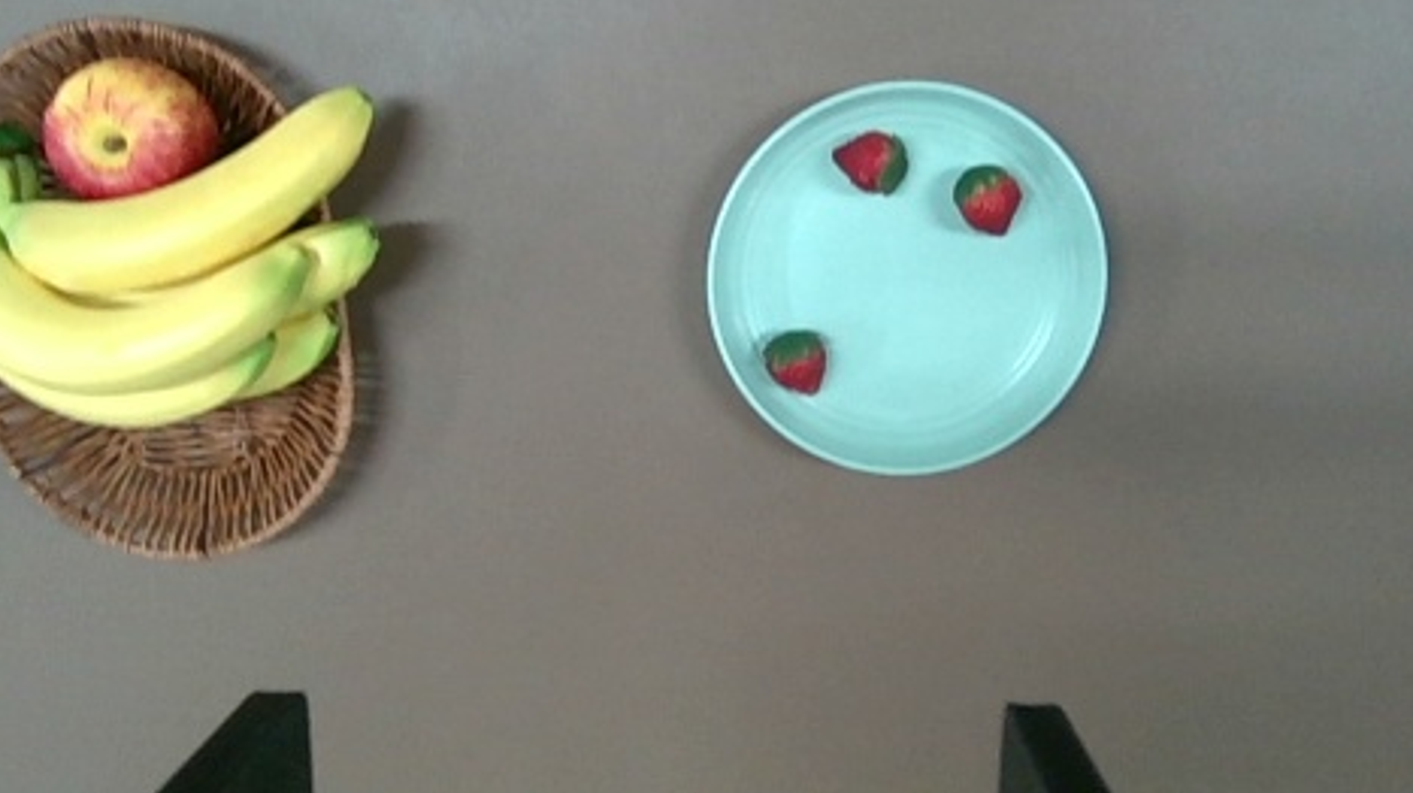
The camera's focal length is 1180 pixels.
To set a sponge in the opposite half of the image from the small red strawberry at (987, 198), should the robot put it in the right or left half?
1. right
2. left
Answer:
2. left
Would the small red strawberry at (987, 198) survive a crop that discards the right half of the image?
1. no
2. yes
Answer:
1. no
